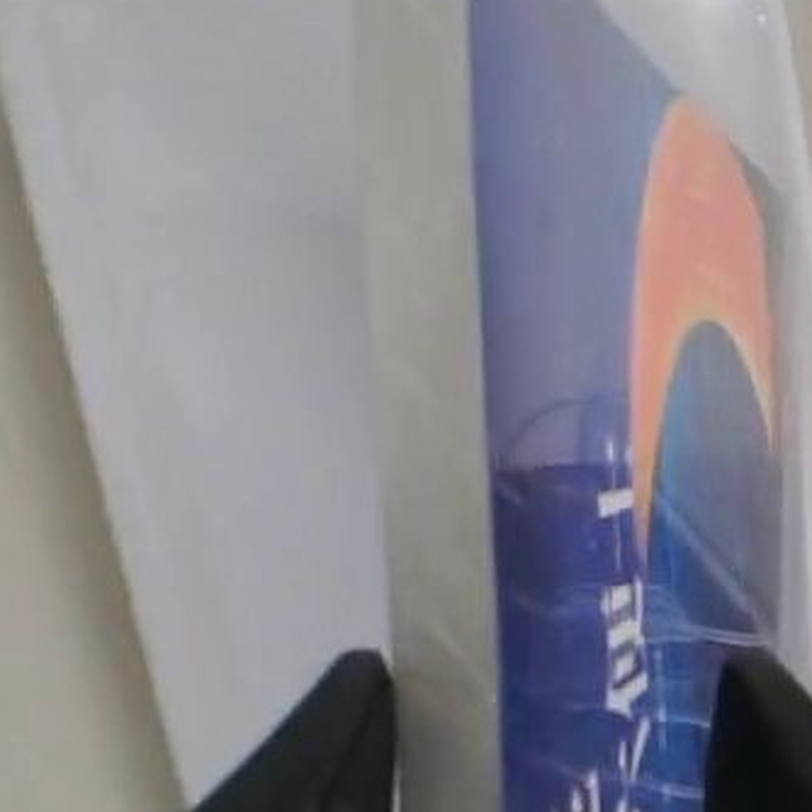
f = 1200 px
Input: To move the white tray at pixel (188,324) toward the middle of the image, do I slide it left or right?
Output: Right
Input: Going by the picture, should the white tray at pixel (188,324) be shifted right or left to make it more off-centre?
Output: Left
